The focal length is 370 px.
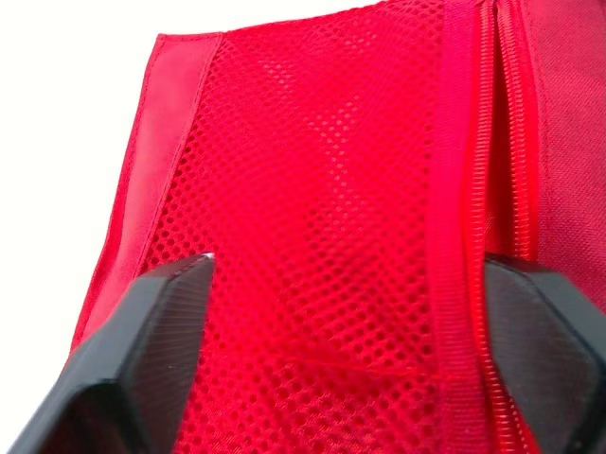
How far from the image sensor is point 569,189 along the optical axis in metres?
0.095

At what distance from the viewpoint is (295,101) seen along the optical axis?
144 millimetres

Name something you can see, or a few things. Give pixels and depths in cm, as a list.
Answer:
- pouch (311,236): 11.8 cm

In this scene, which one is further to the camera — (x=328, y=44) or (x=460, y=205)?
(x=328, y=44)

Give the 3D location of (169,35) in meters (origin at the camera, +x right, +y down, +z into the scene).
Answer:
(-0.069, -0.099, 0.191)

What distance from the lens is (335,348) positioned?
102 mm

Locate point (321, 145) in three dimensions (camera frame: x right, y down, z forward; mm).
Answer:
(6, -29, 131)

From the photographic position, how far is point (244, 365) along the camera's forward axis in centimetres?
11.1

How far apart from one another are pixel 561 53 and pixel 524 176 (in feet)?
0.146

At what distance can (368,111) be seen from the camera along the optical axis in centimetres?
12.8

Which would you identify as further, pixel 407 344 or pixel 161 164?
pixel 161 164

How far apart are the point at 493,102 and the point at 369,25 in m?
0.063

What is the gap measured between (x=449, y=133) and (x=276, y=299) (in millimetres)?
70

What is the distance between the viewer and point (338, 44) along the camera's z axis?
0.146m

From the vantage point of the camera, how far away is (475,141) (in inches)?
4.06

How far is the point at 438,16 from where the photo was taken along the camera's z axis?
12.6cm

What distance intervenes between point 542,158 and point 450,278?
0.040m
